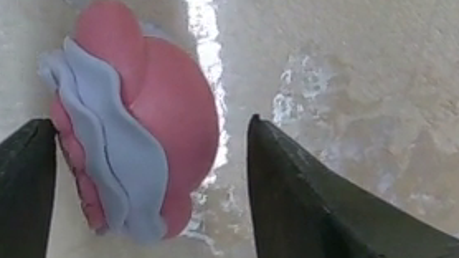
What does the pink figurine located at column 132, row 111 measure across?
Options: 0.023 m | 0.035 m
0.035 m
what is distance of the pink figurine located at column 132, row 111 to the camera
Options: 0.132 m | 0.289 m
0.132 m
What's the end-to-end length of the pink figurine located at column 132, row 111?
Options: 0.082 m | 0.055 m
0.055 m
